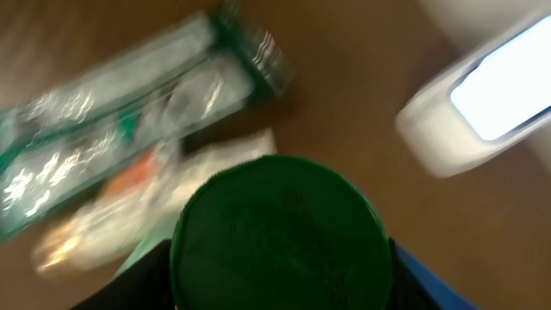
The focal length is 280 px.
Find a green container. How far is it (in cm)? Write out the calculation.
Pixel: (280, 242)
Edges: (175, 232), (383, 232)
Span in pixels = 383 - 175 = 208 px
Physical span ≈ 6.0 cm
Depth = focal length * physical span / span in pixels = 280 * 6.0 / 208 = 8.1 cm
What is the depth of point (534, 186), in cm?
31.2
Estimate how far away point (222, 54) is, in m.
0.309
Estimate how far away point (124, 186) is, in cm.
25.9
